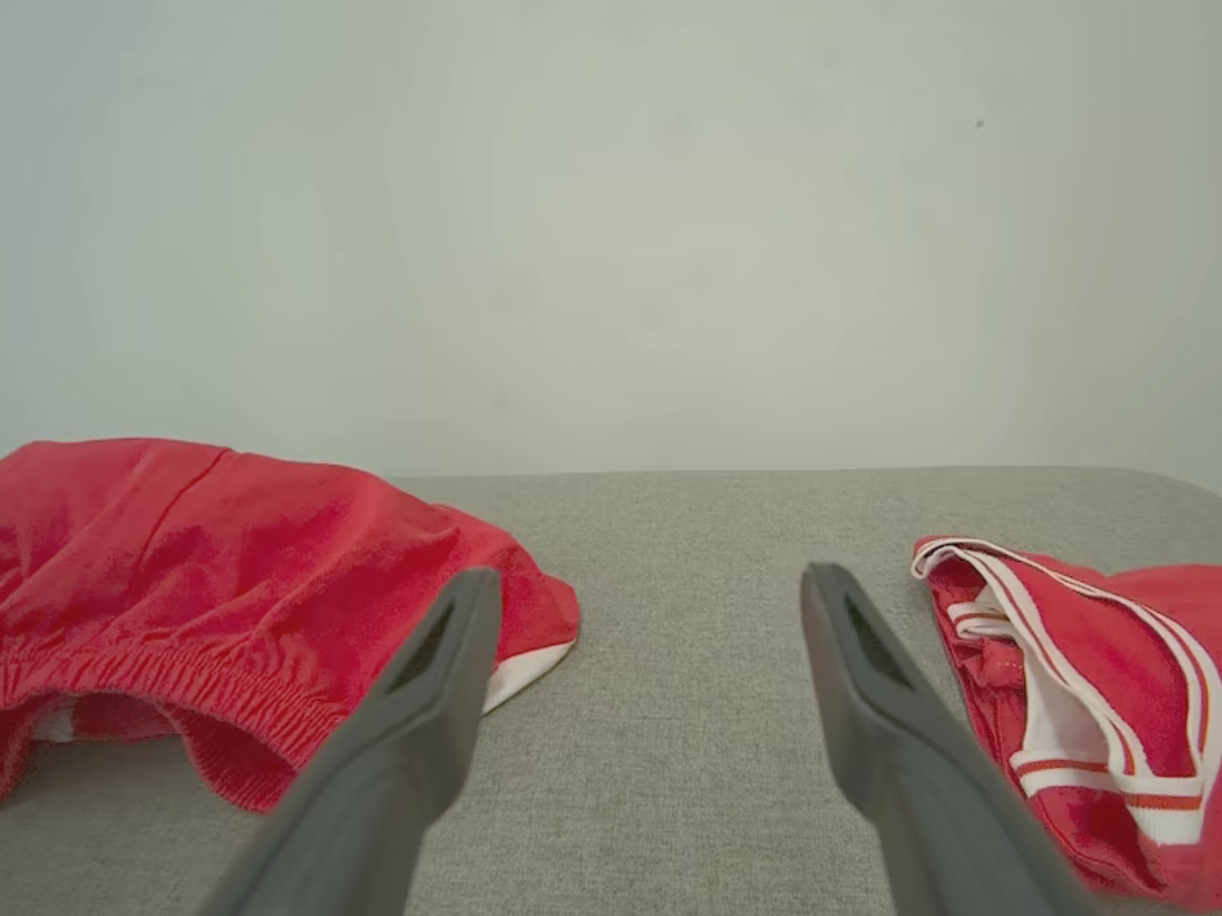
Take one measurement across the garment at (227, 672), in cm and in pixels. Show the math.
True span ≈ 12.5 cm
Edge pixels: (225, 451), (229, 800)
Span in the image = √((229 - 225)² + (800 - 451)²) = 349 px
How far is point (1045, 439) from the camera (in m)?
0.65
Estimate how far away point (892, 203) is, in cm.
57.1
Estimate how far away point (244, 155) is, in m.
0.58
